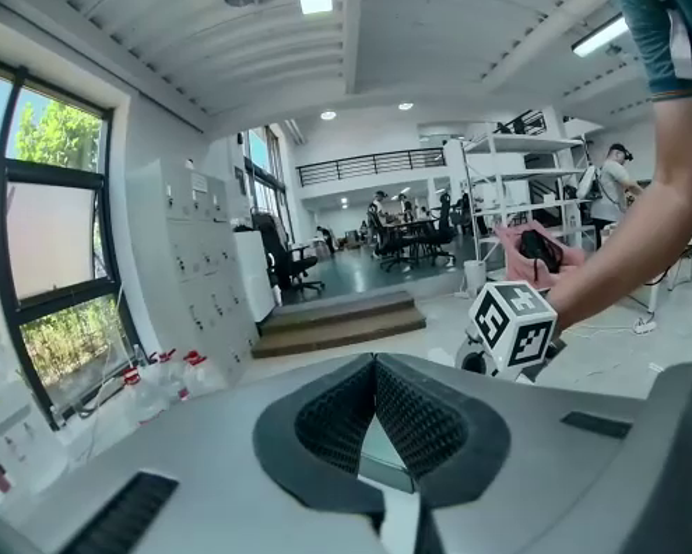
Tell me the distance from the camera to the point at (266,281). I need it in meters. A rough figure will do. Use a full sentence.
The point at (266,281) lies at roughly 2.9 m from the camera.
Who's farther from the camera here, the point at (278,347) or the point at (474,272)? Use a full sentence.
In this photo, of the point at (278,347) and the point at (474,272), the more distant one is the point at (474,272).
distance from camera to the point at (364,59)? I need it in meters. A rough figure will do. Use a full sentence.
From where the picture was taken, the point at (364,59) is about 1.8 m away.
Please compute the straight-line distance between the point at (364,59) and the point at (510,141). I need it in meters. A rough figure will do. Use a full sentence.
The actual distance between the point at (364,59) and the point at (510,141) is close to 2.3 m.
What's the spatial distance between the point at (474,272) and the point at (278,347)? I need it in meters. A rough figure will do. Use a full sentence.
The segment joining the point at (474,272) and the point at (278,347) has a length of 2.8 m.
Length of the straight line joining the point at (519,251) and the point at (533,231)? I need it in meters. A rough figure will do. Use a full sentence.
distance from the point at (519,251) to the point at (533,231) is roughly 0.3 m
